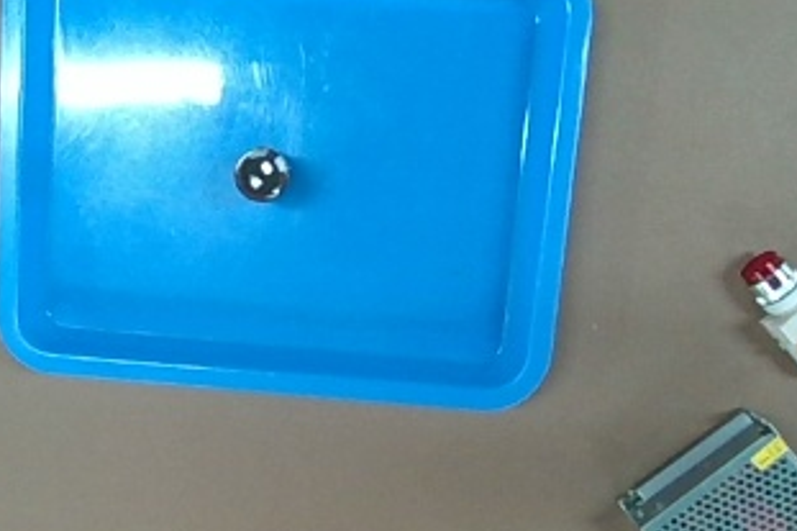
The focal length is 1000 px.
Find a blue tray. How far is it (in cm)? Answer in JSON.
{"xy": [295, 370], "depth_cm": 60.0}
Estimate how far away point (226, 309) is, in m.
0.617
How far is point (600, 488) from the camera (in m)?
0.630
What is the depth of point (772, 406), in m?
0.618
